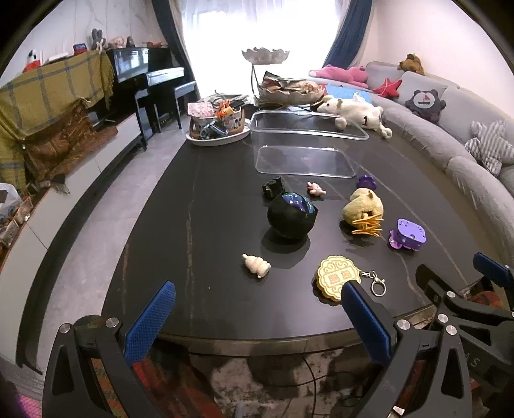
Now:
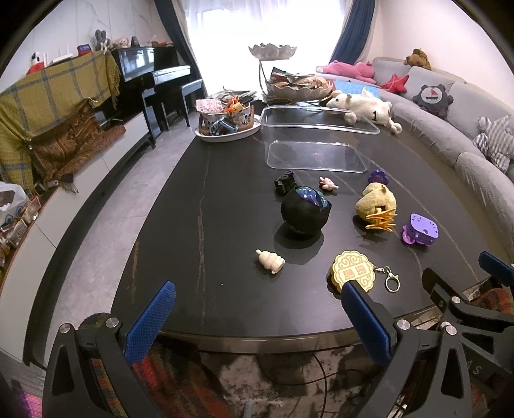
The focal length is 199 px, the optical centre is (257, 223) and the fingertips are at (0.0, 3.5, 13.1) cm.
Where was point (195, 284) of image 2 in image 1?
[184, 287]
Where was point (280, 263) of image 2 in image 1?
[266, 267]
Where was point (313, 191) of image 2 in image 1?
[299, 196]
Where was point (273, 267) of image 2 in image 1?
[259, 271]
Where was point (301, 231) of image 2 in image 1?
[287, 236]
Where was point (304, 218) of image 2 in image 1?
[290, 223]
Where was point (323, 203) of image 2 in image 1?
[309, 209]
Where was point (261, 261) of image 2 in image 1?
[247, 265]
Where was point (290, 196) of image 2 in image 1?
[276, 201]
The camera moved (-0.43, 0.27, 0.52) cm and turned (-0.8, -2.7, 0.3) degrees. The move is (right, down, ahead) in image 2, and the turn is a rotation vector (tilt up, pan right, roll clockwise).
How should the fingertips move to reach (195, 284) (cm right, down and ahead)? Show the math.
In image 1: (184, 287)
Lens distortion: small
Without the rotation = (184, 287) rotated by (0.8, 2.7, -0.3) degrees = (195, 283)
Disparity in y = 283 - 284 = -1 px, too small to triangulate
Depth: about 22.6 cm
Right of the camera: about -7.5 cm
Down from the camera: about 7.4 cm
From the fingertips = (right, down, depth) - fingertips = (-7.5, 7.4, 22.6) - (0.0, 3.5, 13.1) = (-7.5, 3.9, 9.5) cm
Between the fingers? no
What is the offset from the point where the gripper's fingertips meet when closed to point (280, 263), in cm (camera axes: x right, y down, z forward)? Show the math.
In image 1: (266, 267)
Lens distortion: small
Without the rotation = (266, 267) rotated by (0.8, 2.7, -0.3) degrees = (276, 264)
Disparity in x = 276 - 280 = -4 px, too small to triangulate
Depth: about 22.0 cm
Right of the camera = (x - centre x) * depth / focal length = (280 - 257) * 22.0 / 199 = 2.5 cm
Down from the camera = (y - centre y) * depth / focal length = (263 - 223) * 22.0 / 199 = 4.4 cm
From the fingertips = (right, down, depth) - fingertips = (2.5, 4.4, 22.0) - (0.0, 3.5, 13.1) = (2.5, 0.9, 8.9) cm
Between the fingers? no
